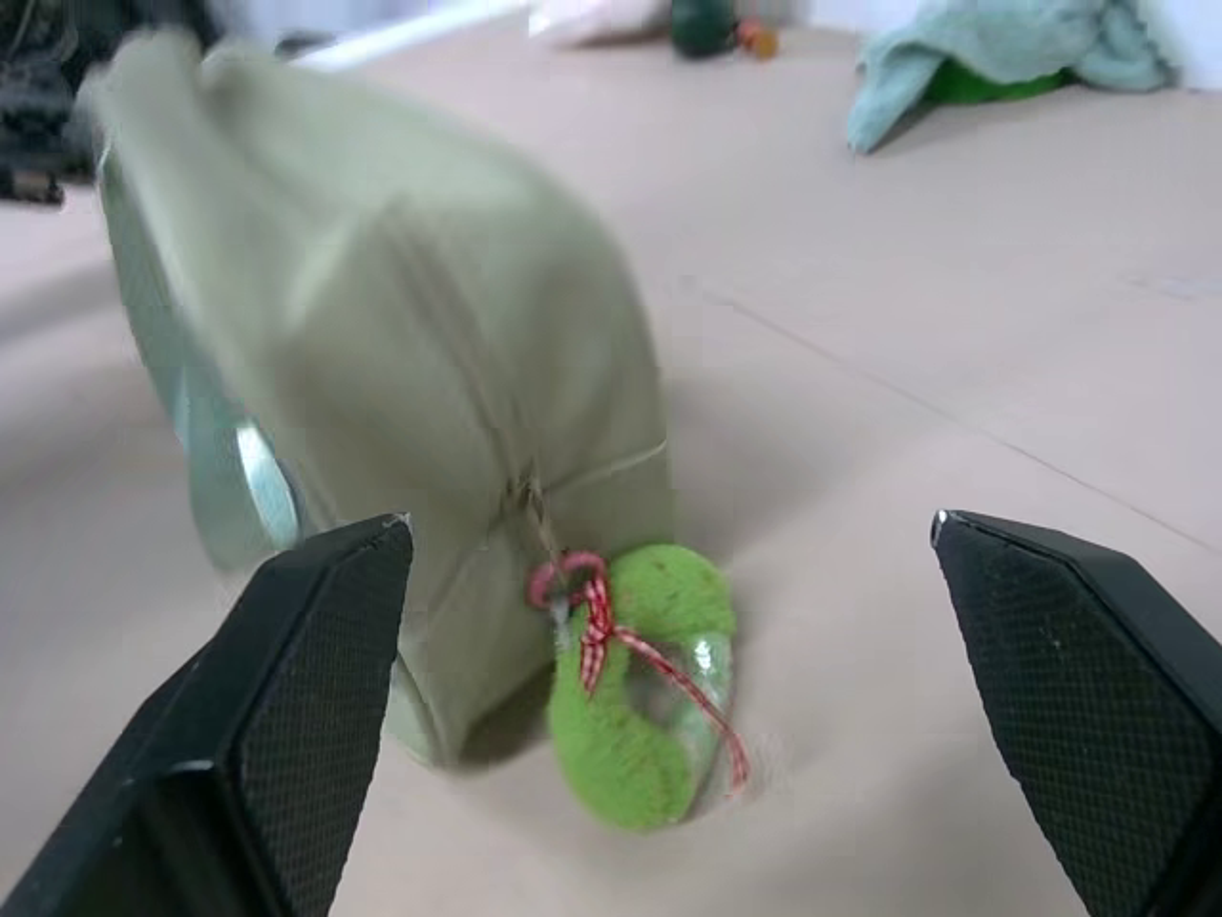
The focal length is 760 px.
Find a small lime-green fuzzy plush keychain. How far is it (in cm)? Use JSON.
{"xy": [638, 772], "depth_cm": 17.9}
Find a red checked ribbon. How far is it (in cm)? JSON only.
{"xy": [600, 629], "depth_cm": 18.7}
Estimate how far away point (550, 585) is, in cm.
19.2
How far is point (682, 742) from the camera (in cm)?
18.9
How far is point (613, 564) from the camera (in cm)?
20.7
